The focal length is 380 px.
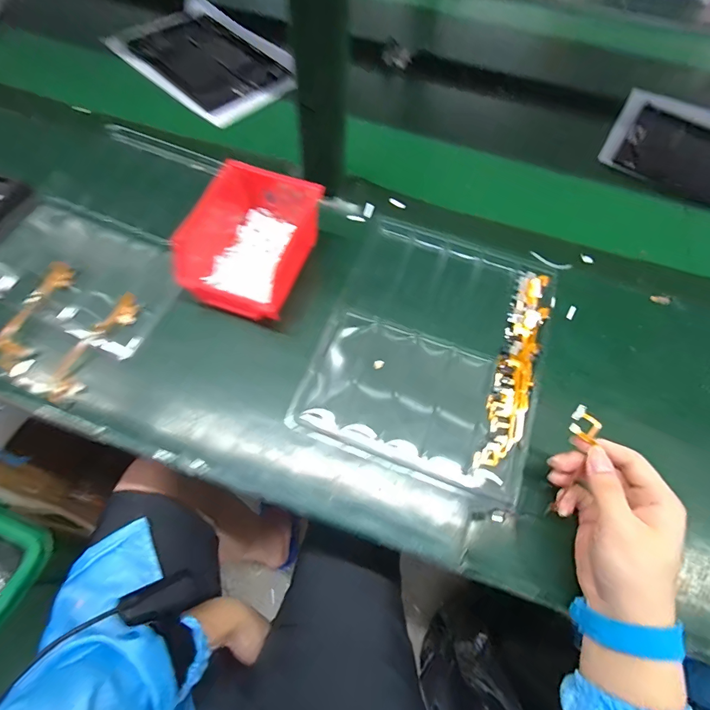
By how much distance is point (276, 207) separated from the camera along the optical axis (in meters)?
0.430

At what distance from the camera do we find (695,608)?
31.1 cm

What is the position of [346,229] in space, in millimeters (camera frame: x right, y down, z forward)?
(-11, -152, 455)

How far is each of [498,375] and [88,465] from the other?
3.149ft

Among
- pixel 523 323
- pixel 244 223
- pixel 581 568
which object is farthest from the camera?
pixel 244 223

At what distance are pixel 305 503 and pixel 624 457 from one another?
26.1cm

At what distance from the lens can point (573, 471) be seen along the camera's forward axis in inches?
11.95

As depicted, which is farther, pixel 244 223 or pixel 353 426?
pixel 244 223

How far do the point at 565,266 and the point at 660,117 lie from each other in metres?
0.396

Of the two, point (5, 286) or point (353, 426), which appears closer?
point (353, 426)

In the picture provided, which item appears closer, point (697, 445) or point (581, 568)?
point (581, 568)

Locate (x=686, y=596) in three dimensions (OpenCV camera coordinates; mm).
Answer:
(278, 202, 315)

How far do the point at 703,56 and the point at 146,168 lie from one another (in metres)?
1.447

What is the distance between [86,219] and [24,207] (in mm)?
87

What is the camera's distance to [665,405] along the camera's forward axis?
1.275 feet

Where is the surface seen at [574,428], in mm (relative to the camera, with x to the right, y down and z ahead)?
(177, 60, 303)

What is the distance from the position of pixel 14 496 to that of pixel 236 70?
0.941 metres

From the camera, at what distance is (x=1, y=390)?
38.0cm

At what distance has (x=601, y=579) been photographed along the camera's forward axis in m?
0.271

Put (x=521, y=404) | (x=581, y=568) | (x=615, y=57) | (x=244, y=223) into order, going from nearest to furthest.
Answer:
1. (x=581, y=568)
2. (x=521, y=404)
3. (x=244, y=223)
4. (x=615, y=57)

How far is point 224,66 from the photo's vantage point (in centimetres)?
60.4

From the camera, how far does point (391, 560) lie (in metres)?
0.506

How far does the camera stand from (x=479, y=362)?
0.387m
